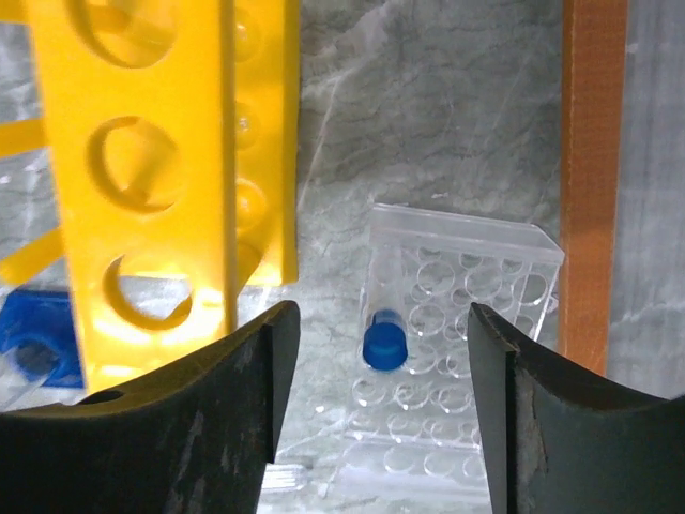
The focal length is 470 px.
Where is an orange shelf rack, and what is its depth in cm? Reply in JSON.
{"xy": [593, 161], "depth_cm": 17.6}
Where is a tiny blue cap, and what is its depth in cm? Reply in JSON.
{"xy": [385, 341], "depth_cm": 13.1}
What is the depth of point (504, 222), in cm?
20.8
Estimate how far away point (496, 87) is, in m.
0.19
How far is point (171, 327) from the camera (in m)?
0.12
